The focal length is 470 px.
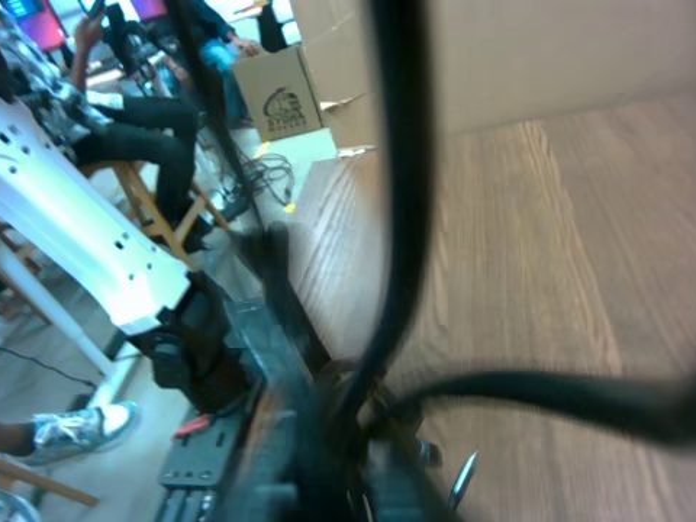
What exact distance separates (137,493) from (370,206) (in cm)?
126.0

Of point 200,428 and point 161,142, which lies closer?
point 200,428

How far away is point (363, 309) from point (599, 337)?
0.857ft

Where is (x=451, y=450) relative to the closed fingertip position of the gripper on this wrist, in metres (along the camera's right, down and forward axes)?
(0.091, 0.133, 0.320)

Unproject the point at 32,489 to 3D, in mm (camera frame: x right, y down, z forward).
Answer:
(-989, 717, 1474)

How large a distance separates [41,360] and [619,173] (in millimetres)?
2573

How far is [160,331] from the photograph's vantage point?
0.405 meters

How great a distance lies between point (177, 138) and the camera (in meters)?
2.210

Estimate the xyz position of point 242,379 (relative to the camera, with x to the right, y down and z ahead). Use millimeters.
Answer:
(-108, 122, 485)

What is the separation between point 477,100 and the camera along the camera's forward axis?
33.28 inches

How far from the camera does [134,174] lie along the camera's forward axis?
2036 millimetres

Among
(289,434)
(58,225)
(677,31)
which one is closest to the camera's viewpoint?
(289,434)

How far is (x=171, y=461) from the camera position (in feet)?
1.505

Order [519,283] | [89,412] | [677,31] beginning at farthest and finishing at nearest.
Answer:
1. [89,412]
2. [677,31]
3. [519,283]

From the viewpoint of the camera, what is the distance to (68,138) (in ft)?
5.973

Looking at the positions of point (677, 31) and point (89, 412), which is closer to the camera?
point (677, 31)

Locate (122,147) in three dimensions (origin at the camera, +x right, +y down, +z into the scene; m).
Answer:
(-0.941, -0.475, 1.962)

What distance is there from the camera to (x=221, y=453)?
451mm

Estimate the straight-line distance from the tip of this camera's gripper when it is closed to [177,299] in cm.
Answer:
34.3

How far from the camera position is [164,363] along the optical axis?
42.2cm

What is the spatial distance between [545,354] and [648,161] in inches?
14.96

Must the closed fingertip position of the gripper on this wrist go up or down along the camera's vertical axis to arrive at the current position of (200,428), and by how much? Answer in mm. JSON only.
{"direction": "down", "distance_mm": 136}

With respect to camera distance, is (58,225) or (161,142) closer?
(58,225)

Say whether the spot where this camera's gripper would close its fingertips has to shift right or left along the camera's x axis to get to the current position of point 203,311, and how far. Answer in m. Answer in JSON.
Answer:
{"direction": "left", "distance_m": 0.129}

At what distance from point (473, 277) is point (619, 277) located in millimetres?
158

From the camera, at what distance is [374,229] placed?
715 mm

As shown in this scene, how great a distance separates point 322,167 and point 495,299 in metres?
0.504
